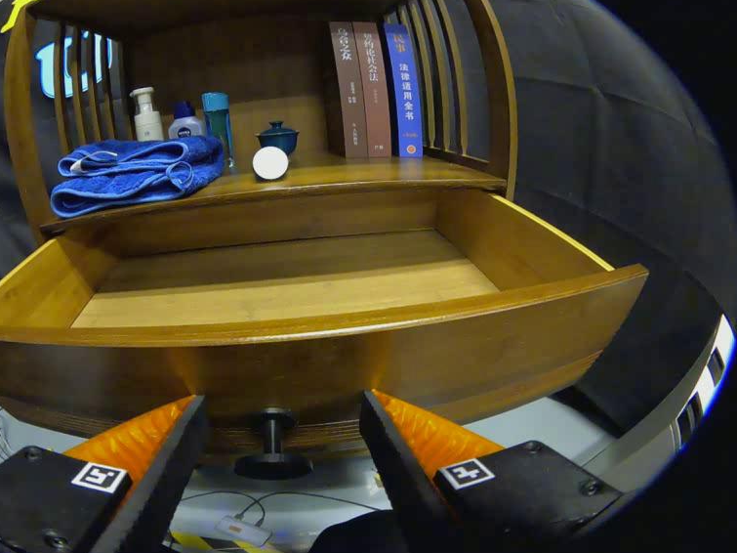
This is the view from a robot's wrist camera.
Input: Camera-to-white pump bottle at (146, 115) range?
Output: ~34.1 cm.
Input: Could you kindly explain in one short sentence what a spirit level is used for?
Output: A spirit level is used to check whether a surface is perfectly horizontal or vertical.
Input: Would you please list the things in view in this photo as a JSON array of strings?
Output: ["wooden shelf unit", "open drawer", "black knob", "folded blue towel", "white pump bottle", "bottle with a dark blue cap", "teal bottle", "dark teal lidded pot", "round white object", "three books", "black cloth", "gripper fingers", "cable"]
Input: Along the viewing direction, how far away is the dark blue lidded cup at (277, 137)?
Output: ~43.0 cm.
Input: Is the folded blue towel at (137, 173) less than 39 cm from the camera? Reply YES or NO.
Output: YES.
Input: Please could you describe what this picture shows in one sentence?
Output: A gripper with two orange-padded fingers is in front of an open, empty wooden drawer, below a shelf holding a folded blue towel, bottles, a lidded pot and three books.
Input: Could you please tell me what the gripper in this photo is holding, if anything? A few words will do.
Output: Nothing; its jaws look open
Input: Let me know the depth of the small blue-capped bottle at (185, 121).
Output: ~38.2 cm.
